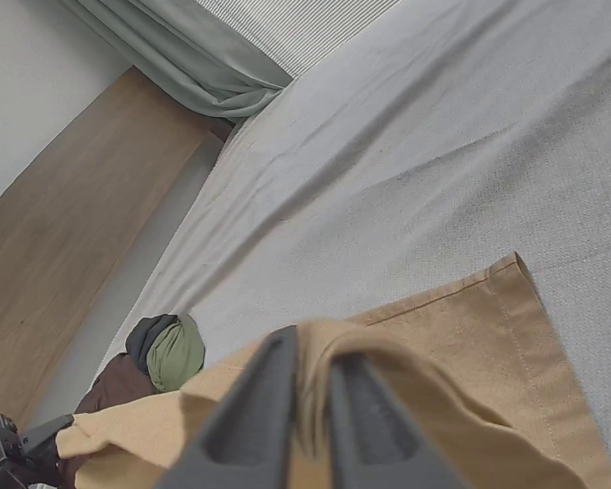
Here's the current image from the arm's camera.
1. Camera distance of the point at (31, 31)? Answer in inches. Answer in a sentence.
The point at (31, 31) lies at roughly 35.0 inches from the camera.
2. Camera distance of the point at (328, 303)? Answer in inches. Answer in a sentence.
The point at (328, 303) lies at roughly 13.7 inches from the camera.
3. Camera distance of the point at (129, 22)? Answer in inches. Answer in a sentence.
The point at (129, 22) lies at roughly 36.9 inches from the camera.
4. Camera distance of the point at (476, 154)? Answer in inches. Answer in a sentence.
The point at (476, 154) lies at roughly 11.2 inches from the camera.
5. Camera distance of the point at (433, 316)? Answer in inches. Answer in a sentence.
The point at (433, 316) lies at roughly 9.5 inches from the camera.
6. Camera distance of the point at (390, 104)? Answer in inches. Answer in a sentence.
The point at (390, 104) lies at roughly 17.7 inches from the camera.
